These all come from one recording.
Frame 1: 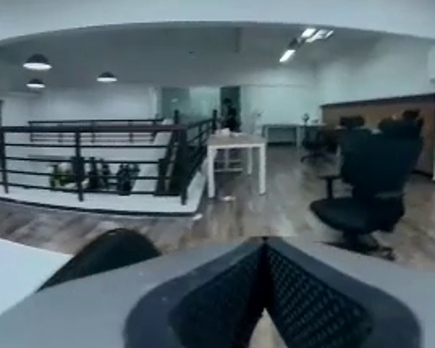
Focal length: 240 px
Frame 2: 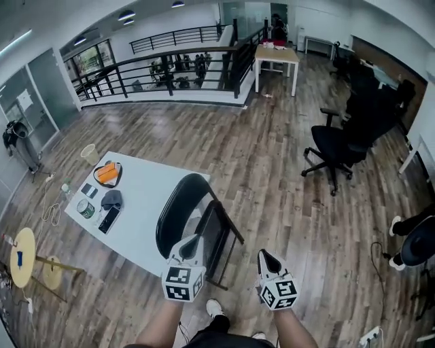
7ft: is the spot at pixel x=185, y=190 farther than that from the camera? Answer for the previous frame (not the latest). Yes.
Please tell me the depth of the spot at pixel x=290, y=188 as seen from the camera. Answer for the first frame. Looking through the camera, the spot at pixel x=290, y=188 is about 12.4ft away.
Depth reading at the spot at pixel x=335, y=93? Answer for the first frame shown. The spot at pixel x=335, y=93 is at a depth of 17.5ft.
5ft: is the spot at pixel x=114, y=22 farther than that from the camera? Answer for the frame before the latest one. Yes.
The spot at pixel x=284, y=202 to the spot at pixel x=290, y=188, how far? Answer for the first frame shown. The real-world distance between the spot at pixel x=284, y=202 and the spot at pixel x=290, y=188 is approximately 2.2ft.
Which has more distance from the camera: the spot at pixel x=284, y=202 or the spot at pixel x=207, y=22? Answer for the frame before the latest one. Between the spot at pixel x=207, y=22 and the spot at pixel x=284, y=202, the object deeper in the scene is the spot at pixel x=284, y=202.
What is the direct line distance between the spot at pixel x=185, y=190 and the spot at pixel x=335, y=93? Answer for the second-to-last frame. Going straight from the spot at pixel x=185, y=190 to the spot at pixel x=335, y=93 covers 14.9ft.
